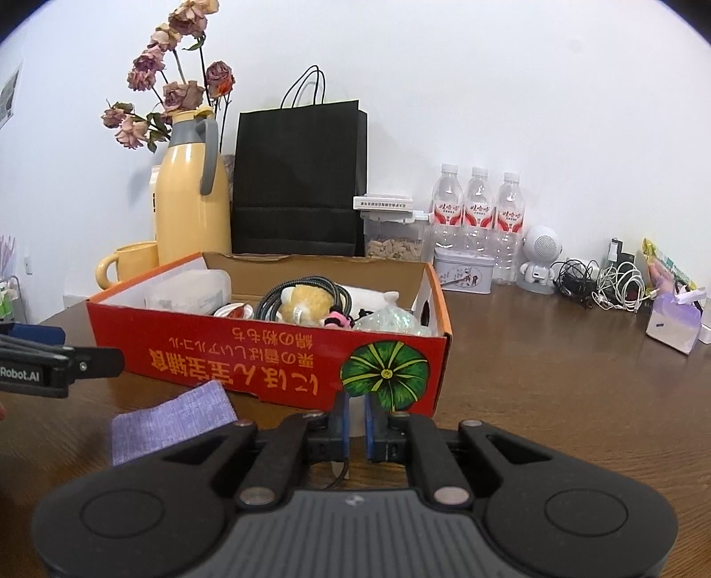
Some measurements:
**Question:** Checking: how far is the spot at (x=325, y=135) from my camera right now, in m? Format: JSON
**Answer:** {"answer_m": 0.521}

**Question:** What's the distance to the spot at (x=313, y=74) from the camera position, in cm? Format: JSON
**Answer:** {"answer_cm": 56.7}

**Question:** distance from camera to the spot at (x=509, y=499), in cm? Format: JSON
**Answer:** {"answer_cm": 5.1}

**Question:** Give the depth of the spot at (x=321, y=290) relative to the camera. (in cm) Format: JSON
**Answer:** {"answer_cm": 30.6}

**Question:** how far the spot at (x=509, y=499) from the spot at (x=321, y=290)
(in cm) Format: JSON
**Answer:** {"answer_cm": 27.0}

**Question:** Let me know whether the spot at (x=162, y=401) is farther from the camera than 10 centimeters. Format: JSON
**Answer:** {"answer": true}

